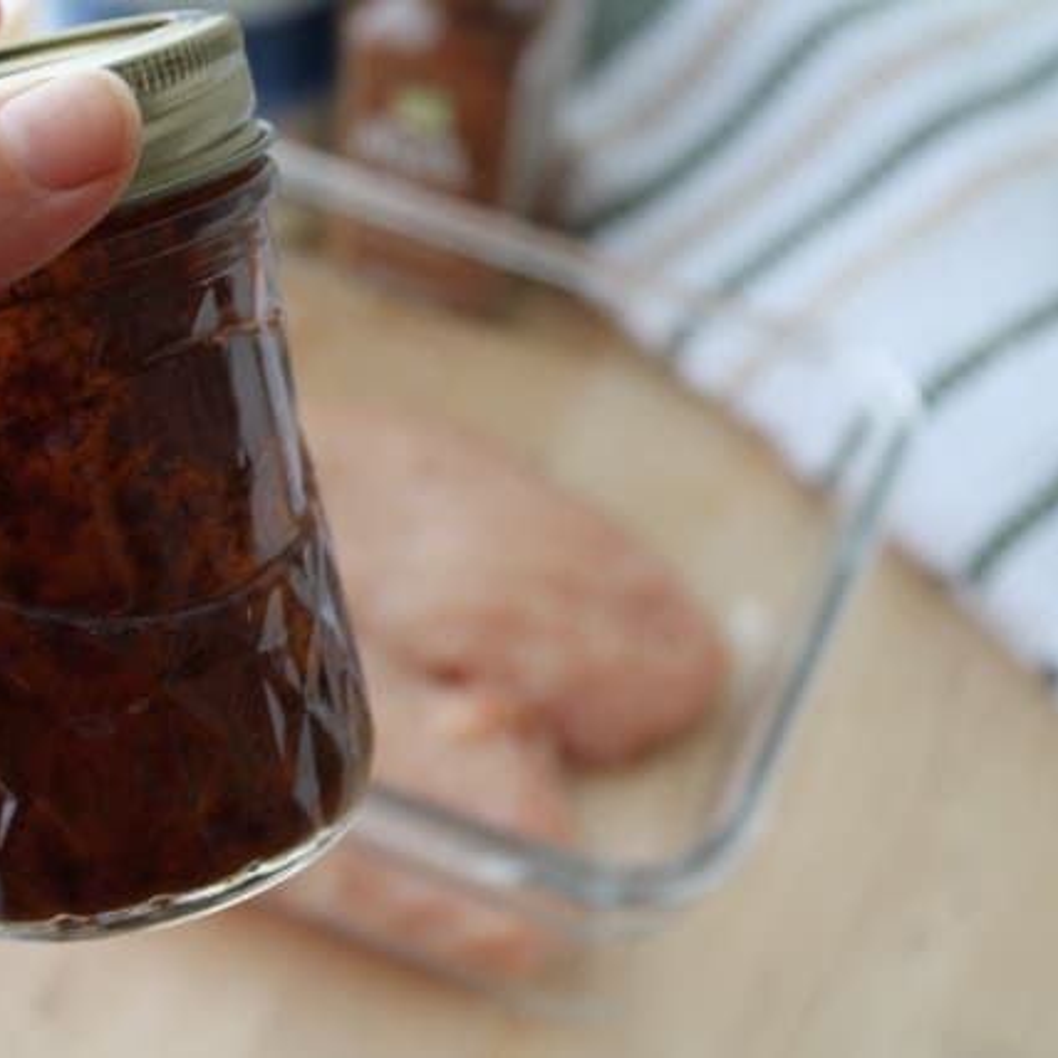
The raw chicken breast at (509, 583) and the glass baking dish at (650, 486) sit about 61 mm from each other.
